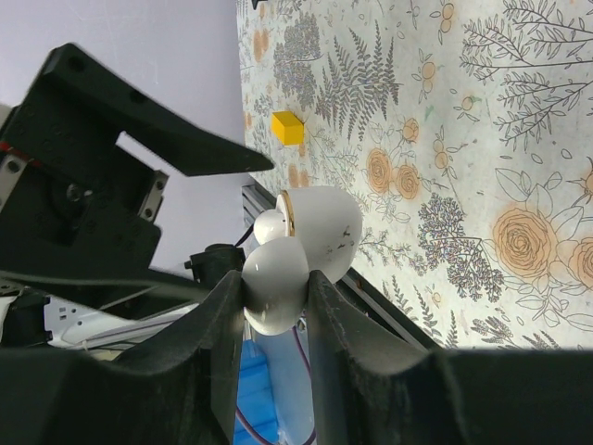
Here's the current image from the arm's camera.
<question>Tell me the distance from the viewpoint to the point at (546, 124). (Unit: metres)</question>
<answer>0.204 m</answer>
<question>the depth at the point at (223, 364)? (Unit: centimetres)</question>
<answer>8.8 cm</answer>
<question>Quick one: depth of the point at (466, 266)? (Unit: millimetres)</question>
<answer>271 mm</answer>
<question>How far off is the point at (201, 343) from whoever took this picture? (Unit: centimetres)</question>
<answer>7.8 cm</answer>
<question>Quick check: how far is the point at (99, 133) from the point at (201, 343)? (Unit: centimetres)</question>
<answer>18.4 cm</answer>
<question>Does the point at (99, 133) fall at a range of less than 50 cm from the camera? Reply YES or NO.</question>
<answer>YES</answer>
